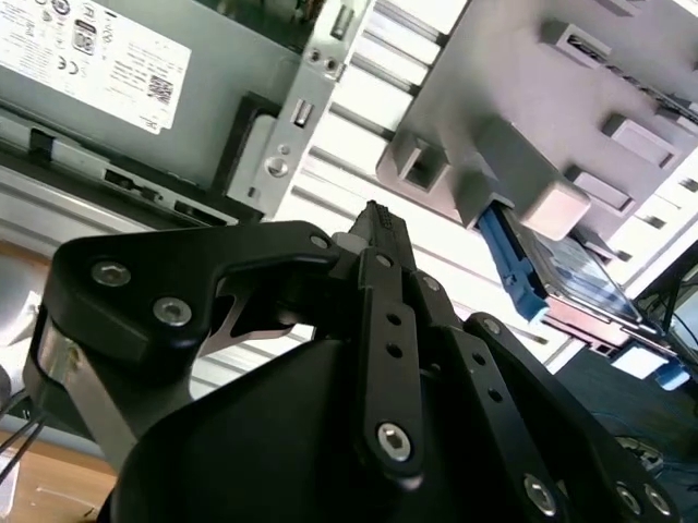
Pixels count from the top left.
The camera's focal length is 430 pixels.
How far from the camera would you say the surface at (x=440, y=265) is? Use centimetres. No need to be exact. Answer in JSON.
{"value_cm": 42}

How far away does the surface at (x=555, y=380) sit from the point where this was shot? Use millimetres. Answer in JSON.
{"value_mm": 102}

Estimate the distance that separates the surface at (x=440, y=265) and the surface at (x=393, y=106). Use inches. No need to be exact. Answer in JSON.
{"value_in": 6}

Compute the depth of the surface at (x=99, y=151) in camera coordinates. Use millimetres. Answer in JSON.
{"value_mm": 200}

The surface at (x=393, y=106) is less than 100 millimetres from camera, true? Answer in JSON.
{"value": false}

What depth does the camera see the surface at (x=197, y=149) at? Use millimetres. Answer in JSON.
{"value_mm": 201}

